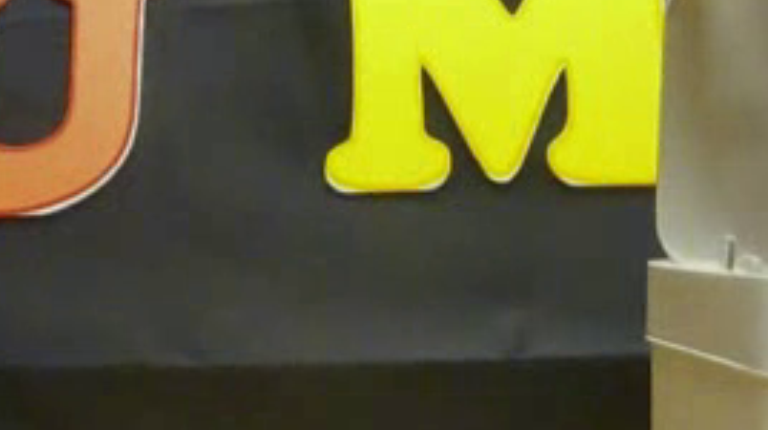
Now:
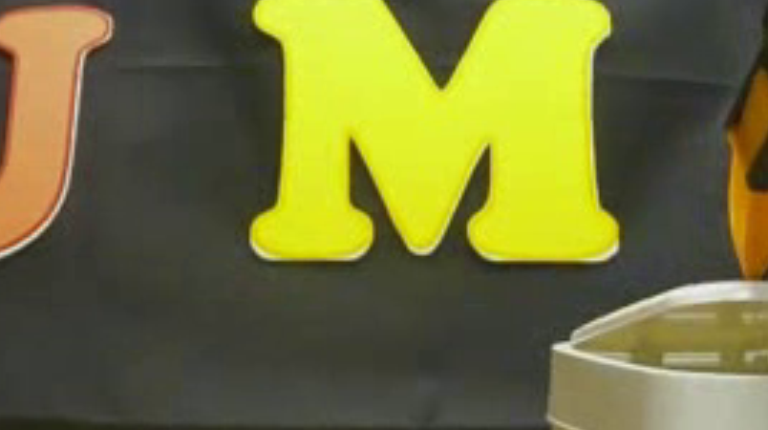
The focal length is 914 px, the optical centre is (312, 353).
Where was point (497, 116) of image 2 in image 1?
[570, 38]
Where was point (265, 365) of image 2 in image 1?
[346, 301]
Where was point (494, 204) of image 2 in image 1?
[573, 128]
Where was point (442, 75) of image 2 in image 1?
[512, 1]
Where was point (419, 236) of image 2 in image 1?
[499, 163]
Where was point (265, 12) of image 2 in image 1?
out of view
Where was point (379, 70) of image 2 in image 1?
out of view
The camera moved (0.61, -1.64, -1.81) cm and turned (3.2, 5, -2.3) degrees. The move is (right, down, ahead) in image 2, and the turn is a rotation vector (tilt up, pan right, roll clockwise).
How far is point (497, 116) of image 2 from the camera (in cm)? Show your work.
In image 1: (570, 38)
Lens distortion: too large to triangulate
Depth by eye ≈ 81.9 cm
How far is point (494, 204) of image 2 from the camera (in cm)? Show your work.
In image 1: (573, 128)
Lens distortion: too large to triangulate
Depth by eye ≈ 81.7 cm
